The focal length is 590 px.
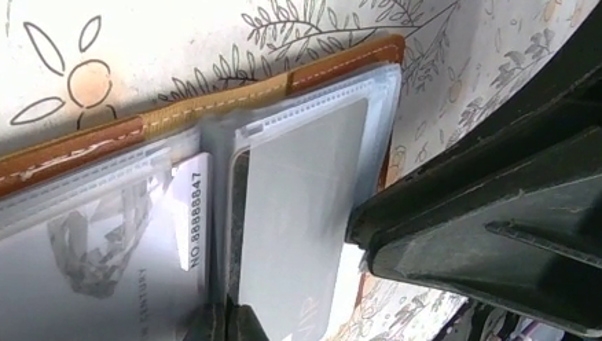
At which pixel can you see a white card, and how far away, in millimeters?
(81,297), 110 millimeters

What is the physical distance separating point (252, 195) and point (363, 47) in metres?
0.062

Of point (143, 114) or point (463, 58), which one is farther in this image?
point (463, 58)

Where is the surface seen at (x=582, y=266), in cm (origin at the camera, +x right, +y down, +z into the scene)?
(8.6, 3.0, 18.8)

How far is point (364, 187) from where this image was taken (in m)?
0.187

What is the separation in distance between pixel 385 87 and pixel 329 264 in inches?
2.18

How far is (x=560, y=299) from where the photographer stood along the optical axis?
0.188 m

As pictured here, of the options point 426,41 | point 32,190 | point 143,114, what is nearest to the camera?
point 32,190

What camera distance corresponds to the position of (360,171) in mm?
181

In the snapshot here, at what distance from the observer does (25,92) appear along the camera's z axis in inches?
3.86

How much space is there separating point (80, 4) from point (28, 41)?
1.2 centimetres

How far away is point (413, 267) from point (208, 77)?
0.081m

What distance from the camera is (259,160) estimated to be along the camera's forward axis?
0.137 meters

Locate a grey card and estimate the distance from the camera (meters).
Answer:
(300, 230), 0.162 meters

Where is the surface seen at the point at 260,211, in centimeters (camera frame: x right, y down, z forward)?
(-1.0, 1.0, 14.4)

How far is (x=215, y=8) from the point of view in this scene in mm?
127

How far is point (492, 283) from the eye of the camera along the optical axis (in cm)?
18.3

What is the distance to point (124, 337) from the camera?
0.400ft

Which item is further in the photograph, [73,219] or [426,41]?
[426,41]
